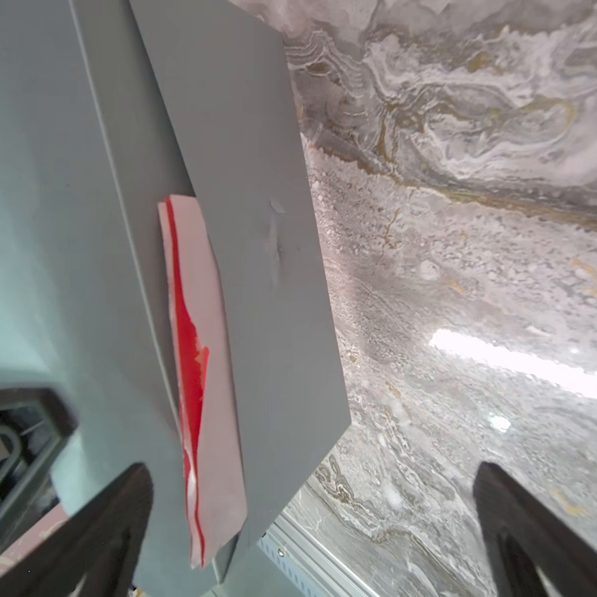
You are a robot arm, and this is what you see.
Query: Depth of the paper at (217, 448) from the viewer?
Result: Approximately 117 mm.
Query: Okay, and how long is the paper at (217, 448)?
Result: It's about 115 mm long.
